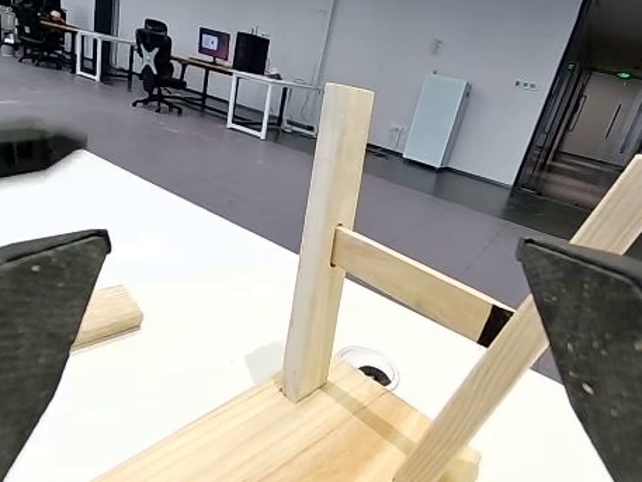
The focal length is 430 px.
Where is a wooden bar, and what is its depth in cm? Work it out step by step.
Position in the image: (439, 298)
Edges: (406, 306), (426, 265)
Size in pixels = √((426 - 406)² + (306 - 265)²) = 46 px
Real size ≈ 2.8 cm
Distance = focal length × real size / size in pixels = 430 × 2.8 / 46 = 26.2 cm
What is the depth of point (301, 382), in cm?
29.5
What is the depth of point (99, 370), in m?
0.308
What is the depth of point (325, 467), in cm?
25.3
